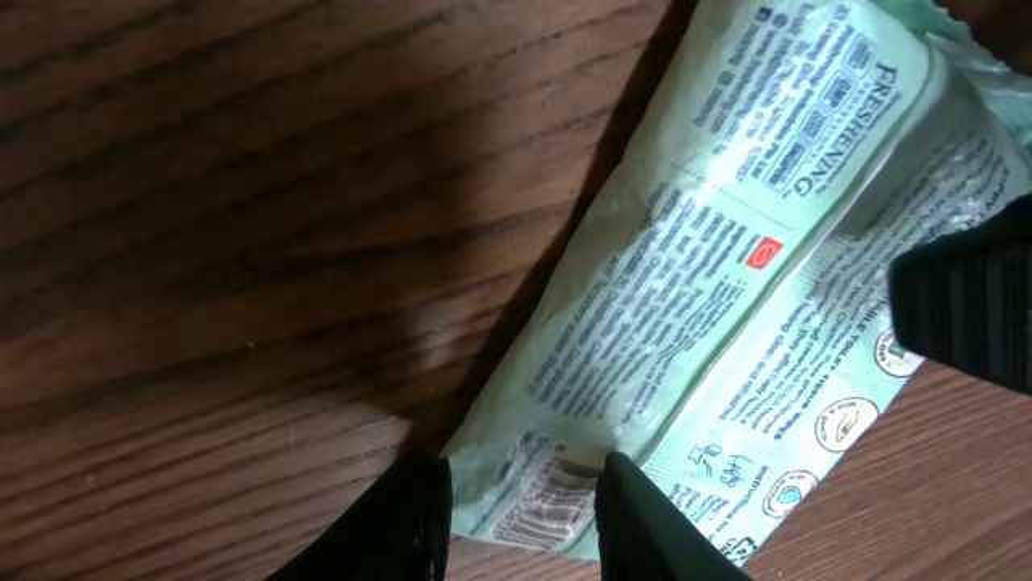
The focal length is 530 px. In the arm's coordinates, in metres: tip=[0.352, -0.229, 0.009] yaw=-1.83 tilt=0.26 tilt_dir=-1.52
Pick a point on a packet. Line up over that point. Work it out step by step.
Packet: pixel (707, 357)
Going straight down, the gripper lands at: (506, 463)
Error right in the picture: about 0.037 m
Error up in the picture: about 0.020 m
Picture right, in the arm's axes = (cos(yaw), sin(yaw)) = (cos(-1.83), sin(-1.83)) = (-0.256, -0.967)
Picture up, in the arm's axes = (-sin(yaw), cos(yaw)) = (0.967, -0.256)
Move = error right * picture right + error up * picture up = 0.037 * (-0.256, -0.967) + 0.020 * (0.967, -0.256) = (0.010, -0.041) m
Target = tip + move = (0.352, -0.229) + (0.010, -0.041) = (0.362, -0.270) m
Distance to move = sqrt(0.010^2 + (-0.041)^2) = 0.042 m
Lined up before moving (within 0.02 m)? 0.042 >= 0.02, so no
